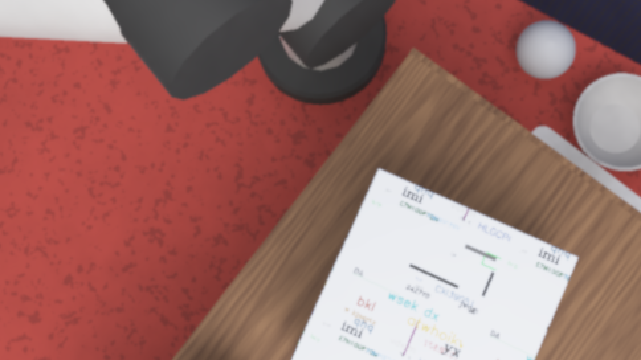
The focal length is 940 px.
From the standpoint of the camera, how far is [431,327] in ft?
1.989

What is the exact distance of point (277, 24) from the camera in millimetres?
633

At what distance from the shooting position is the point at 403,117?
28.37 inches

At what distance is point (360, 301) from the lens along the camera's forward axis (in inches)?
24.04

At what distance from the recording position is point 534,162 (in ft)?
2.332

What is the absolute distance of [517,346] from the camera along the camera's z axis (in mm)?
602

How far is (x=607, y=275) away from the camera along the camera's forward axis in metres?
0.696

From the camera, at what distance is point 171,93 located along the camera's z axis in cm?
60.2

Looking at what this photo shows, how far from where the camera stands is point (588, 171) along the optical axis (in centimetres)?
92.8
